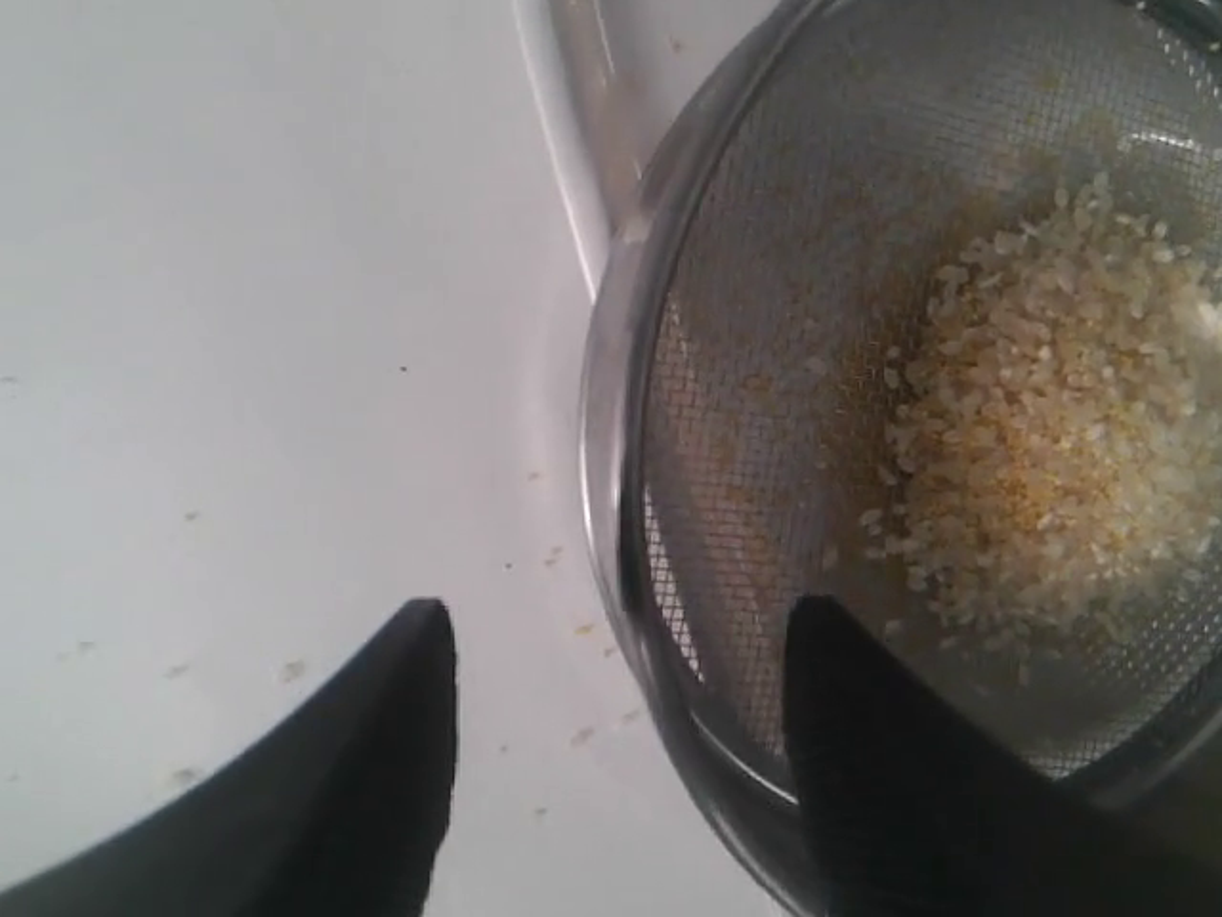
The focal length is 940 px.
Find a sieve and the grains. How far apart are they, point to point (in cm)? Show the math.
Sieve: pixel (610, 383), depth ~ 19.7 cm
Grains: pixel (1051, 459), depth ~ 20.1 cm
Offset across the image ~ 9.5 cm
Depth offset = 20.1 - 19.7 = 0.4 cm
Distance = sqrt(offset across the image**2 + depth offset**2) = sqrt(9.5**2 + 0.4**2) = 9.5 cm
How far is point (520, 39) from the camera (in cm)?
19.0
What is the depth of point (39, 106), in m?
0.172
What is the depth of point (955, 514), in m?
0.203
